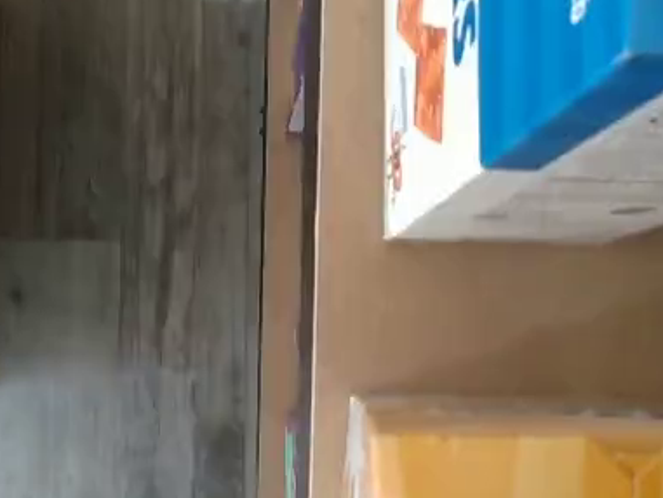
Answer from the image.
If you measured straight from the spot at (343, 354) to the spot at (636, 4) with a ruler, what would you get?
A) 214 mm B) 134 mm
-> A) 214 mm
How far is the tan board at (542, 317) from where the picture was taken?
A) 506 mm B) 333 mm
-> B) 333 mm
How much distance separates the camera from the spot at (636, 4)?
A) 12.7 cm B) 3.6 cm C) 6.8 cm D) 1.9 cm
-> A) 12.7 cm
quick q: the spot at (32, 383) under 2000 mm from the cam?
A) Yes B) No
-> A) Yes
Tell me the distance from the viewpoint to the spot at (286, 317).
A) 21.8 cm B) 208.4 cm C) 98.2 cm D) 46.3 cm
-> C) 98.2 cm
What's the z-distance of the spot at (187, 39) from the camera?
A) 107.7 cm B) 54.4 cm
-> A) 107.7 cm
